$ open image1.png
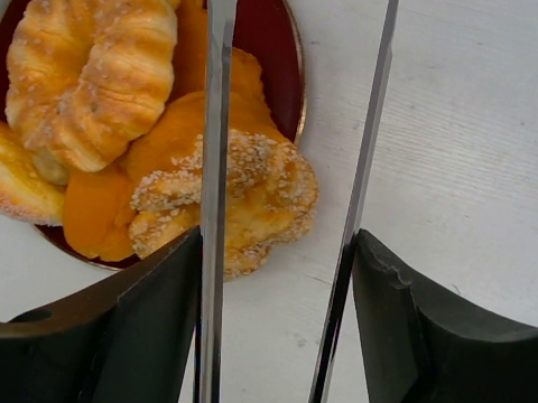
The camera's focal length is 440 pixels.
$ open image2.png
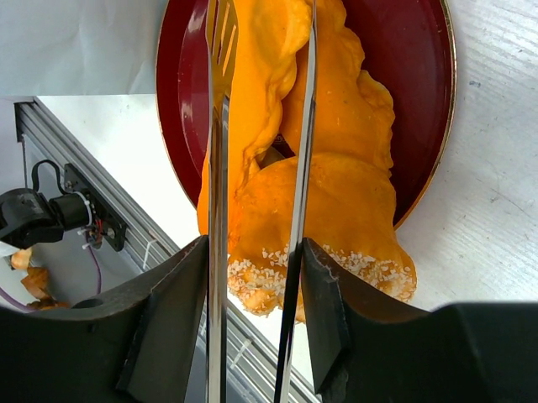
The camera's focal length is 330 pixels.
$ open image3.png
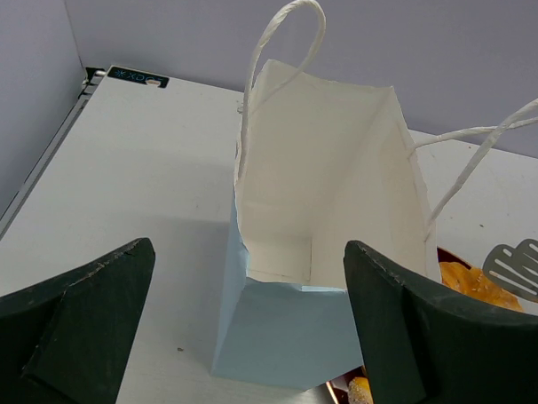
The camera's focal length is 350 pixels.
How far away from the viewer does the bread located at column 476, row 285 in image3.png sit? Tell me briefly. Somewhere near 396 millimeters.
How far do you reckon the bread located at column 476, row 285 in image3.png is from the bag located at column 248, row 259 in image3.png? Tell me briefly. Around 330 millimeters.
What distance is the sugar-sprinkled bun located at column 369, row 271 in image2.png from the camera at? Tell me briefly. Maybe 177 millimeters.
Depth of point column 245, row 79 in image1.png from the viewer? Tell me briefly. The camera is 329 millimeters from point column 245, row 79 in image1.png.
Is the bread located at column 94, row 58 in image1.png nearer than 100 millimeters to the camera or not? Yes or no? No.
